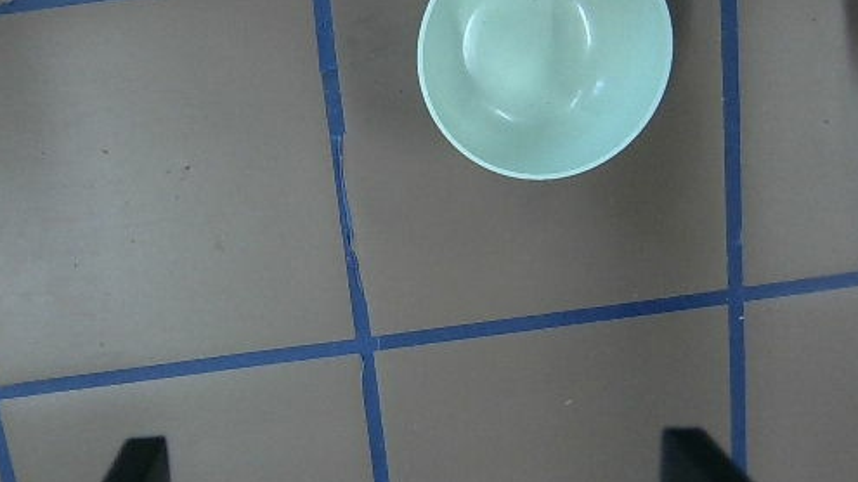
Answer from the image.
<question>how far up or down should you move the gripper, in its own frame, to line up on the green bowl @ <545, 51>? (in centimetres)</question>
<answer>up: 9</answer>
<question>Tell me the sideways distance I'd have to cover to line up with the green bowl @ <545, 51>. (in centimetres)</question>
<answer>right: 10</answer>
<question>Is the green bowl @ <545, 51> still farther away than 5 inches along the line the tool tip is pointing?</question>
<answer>Yes.</answer>
